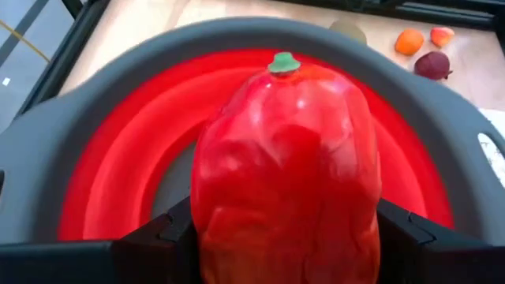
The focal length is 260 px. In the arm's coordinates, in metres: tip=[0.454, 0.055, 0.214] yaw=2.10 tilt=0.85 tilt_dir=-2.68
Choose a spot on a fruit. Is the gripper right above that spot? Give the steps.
Fruit: at (288, 173)
Going straight down, the gripper lands at: (278, 189)
Offset right in the picture ≈ -0.005 m (measured parallel to the ground, though from here the point appears right of the landing spot)
Offset up in the picture ≈ -0.012 m (measured parallel to the ground, though from here the point appears above the landing spot)
Picture right, in the arm's axes = (cos(yaw), sin(yaw)) = (cos(2.10), sin(2.10)) = (-0.505, 0.863)
Picture up, in the arm's axes = (-sin(yaw), cos(yaw)) = (-0.863, -0.505)
Move = offset right * picture right + offset up * picture up = -0.005 * (-0.505, 0.863) + (-0.012) * (-0.863, -0.505) = (0.013, 0.002) m
Goal = tip + move = (0.454, 0.055) + (0.013, 0.002) = (0.467, 0.057) m
Length of the move = sqrt(0.013^2 + 0.002^2) = 0.013 m
Lined up (within 0.02 m)? 0.013 < 0.02, so yes
